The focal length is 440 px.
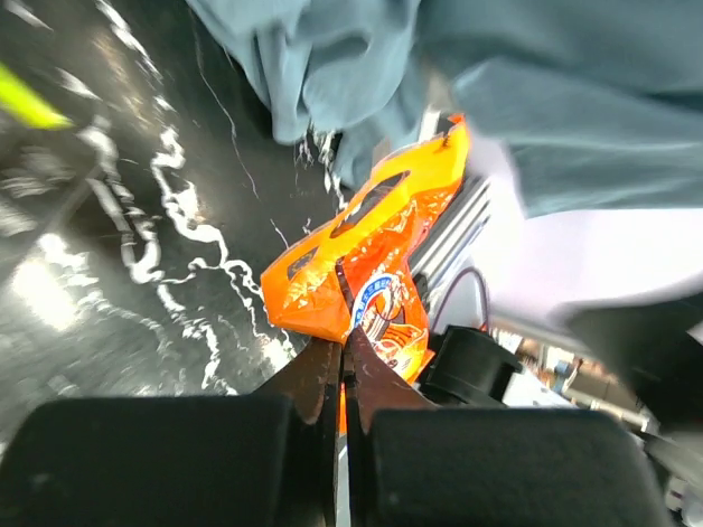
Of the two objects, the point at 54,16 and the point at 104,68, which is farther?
the point at 104,68

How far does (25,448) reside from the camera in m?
0.031

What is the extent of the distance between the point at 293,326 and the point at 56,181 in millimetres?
130

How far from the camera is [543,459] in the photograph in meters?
0.032

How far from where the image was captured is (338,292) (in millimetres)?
115

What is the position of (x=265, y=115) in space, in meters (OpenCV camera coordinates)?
(-0.062, -0.107, 0.316)

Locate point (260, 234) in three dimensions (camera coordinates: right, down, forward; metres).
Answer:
(-0.071, -0.022, 0.339)

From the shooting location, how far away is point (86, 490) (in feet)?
0.097

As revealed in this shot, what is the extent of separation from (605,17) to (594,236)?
40.2 cm

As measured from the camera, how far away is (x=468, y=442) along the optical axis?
3.8 cm

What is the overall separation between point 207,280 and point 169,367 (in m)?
0.066

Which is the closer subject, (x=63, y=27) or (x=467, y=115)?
(x=63, y=27)

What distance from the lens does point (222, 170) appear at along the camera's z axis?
0.975 feet

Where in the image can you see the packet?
[372, 266]

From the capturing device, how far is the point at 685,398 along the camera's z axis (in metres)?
0.233

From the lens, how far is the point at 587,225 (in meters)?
0.624

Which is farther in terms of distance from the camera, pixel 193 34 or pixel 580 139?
pixel 580 139

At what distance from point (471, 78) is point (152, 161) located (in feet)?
0.781
